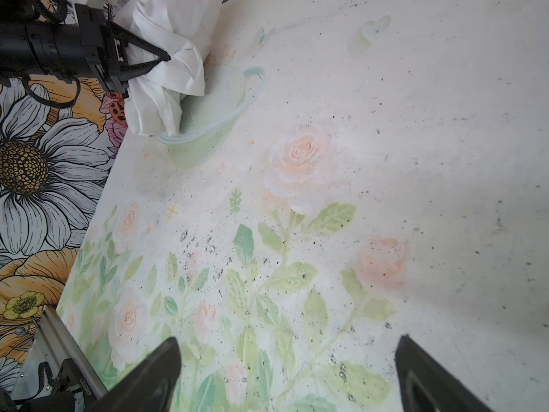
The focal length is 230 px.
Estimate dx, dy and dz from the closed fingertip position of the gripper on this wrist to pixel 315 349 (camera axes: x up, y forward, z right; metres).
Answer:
(-0.070, 0.114, 0.033)

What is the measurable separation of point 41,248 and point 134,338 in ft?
1.280

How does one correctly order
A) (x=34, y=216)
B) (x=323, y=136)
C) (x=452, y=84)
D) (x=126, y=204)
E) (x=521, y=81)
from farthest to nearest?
(x=34, y=216) → (x=126, y=204) → (x=323, y=136) → (x=452, y=84) → (x=521, y=81)

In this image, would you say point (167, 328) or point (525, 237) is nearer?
point (525, 237)

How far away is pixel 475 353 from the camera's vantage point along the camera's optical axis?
146 mm

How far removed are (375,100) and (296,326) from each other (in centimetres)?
23.4

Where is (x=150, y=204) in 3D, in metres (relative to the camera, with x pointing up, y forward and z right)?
(0.001, 0.445, -0.230)

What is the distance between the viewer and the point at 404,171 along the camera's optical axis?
20.6cm

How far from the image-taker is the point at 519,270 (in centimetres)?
14.5

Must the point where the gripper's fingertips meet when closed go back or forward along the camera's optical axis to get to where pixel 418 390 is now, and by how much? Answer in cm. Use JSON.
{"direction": "back", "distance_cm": 2.1}

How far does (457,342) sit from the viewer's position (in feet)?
0.502

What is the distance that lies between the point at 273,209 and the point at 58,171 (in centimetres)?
58.6

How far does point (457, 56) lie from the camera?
20.9 centimetres

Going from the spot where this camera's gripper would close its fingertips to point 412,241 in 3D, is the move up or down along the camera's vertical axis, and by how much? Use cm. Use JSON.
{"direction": "up", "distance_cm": 2.6}

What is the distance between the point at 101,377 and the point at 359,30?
0.610m

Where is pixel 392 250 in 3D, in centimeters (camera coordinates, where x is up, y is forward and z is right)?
(-3.7, 19.4, 10.3)

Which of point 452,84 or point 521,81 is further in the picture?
point 452,84

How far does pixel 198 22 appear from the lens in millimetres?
404

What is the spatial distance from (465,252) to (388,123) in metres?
0.131

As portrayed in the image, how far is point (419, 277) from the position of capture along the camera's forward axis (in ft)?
0.580

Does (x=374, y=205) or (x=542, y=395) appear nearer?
(x=542, y=395)

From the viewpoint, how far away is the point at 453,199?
0.179 meters

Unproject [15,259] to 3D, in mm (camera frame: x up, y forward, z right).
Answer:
(-108, 529, -556)

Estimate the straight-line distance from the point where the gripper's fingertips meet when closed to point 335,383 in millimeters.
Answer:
140

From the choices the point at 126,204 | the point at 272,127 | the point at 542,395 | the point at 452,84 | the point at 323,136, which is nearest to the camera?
the point at 542,395

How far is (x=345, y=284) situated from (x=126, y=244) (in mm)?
425

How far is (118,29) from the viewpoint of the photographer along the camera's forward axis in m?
0.345
